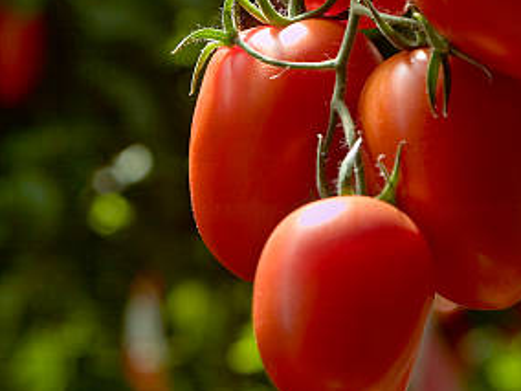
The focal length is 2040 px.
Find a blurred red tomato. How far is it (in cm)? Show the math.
Location: (11, 54)
Edge pixels: (8, 105), (15, 8)
Size in the image = √((15 - 8)² + (105 - 8)²) = 97 px
Actual size ≈ 5.7 cm
Distance = focal length · actual size / size in the image = 2040 · 5.7 / 97 = 119.9 cm
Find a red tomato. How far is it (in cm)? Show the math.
Location: (263, 134)
Edge pixels: (213, 254), (314, 19)
Size in the image = √((314 - 213)² + (254 - 19)²) = 256 px
Actual size ≈ 6.4 cm
Distance = focal length · actual size / size in the image = 2040 · 6.4 / 256 = 51.0 cm
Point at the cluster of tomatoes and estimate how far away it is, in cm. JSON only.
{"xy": [415, 105], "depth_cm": 48.0}
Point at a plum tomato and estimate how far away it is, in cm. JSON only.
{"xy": [474, 173], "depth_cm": 47.6}
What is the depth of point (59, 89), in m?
1.218
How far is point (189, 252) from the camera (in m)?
1.221
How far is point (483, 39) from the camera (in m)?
0.464
